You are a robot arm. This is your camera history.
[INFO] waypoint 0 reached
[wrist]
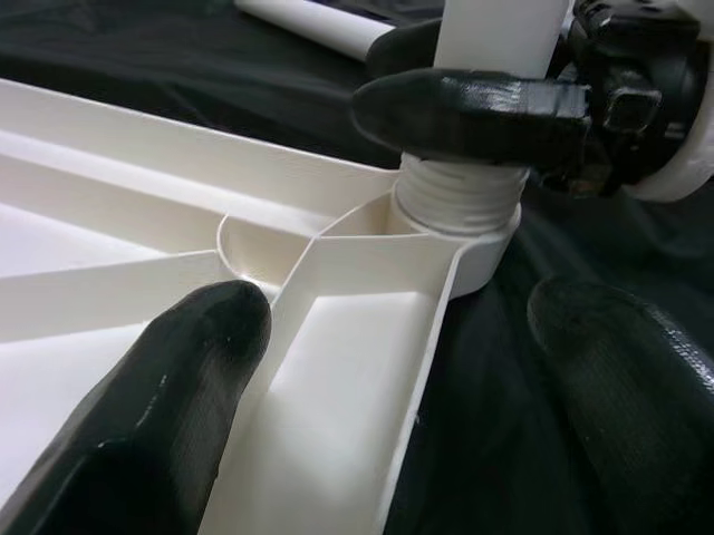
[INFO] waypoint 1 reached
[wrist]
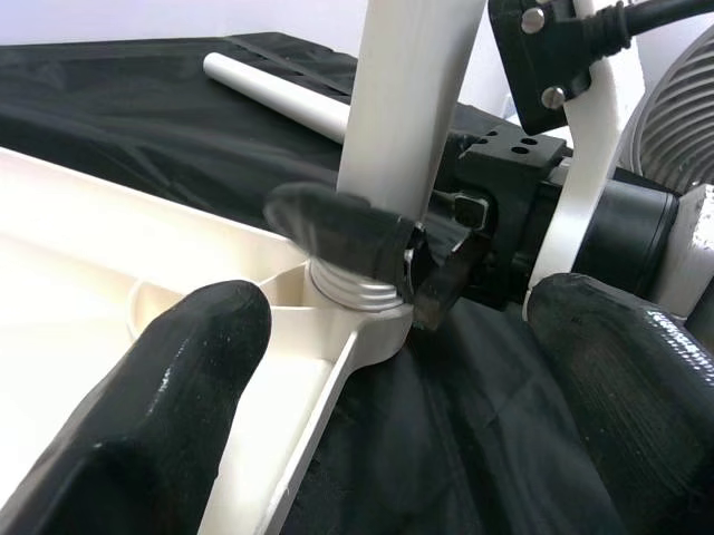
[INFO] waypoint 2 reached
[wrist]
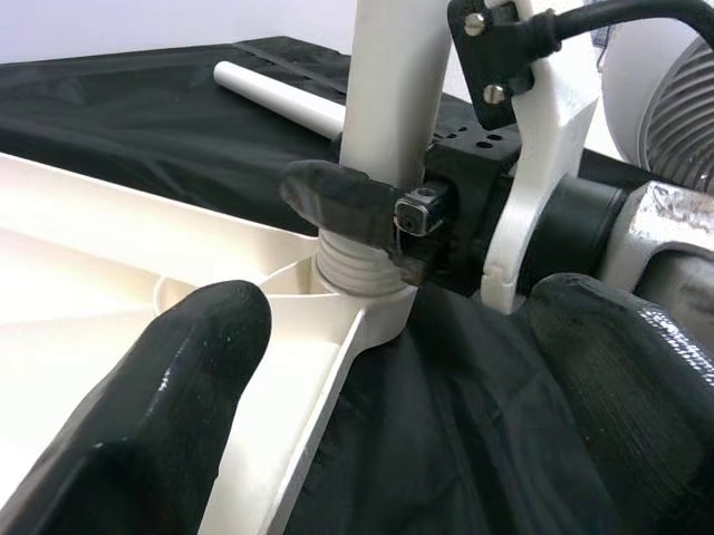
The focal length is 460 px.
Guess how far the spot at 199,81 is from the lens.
18.8 in, roughly.
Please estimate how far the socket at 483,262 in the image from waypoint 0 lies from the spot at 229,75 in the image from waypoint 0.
~10.0 in
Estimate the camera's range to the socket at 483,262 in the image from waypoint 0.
Roughly 8.1 in from the viewpoint.
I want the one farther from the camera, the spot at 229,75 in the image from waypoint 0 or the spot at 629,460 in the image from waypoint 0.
I'd go with the spot at 229,75 in the image from waypoint 0.
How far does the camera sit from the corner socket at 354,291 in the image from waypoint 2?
8.6 in from the camera.
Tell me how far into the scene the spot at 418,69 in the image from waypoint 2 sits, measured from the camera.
Its depth is about 6.6 in.
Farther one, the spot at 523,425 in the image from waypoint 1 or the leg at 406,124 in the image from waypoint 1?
It would be the spot at 523,425 in the image from waypoint 1.
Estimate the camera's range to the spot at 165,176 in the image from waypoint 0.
9.4 in.
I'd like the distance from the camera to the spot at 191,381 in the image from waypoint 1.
Close to 2.5 in.
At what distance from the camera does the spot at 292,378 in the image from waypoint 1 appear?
That's 7.5 in.
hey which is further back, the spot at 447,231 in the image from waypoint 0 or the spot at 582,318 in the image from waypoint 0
Farther: the spot at 447,231 in the image from waypoint 0
